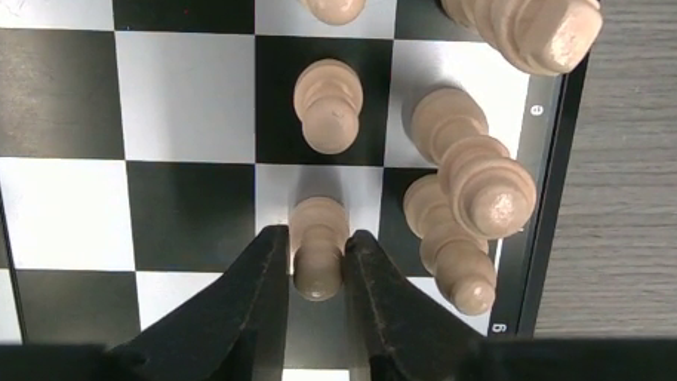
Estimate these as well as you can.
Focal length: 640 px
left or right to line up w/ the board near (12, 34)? To bring the tool in line with the board near (12, 34), nudge it left.
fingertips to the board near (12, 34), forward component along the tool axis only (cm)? In the pointing direction, the distance still to close between the jaws and the board near (12, 34) is 3 cm.
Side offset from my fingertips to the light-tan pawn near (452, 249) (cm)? In the left-right direction, the light-tan pawn near (452, 249) is displaced from the claw by 3 cm to the right.
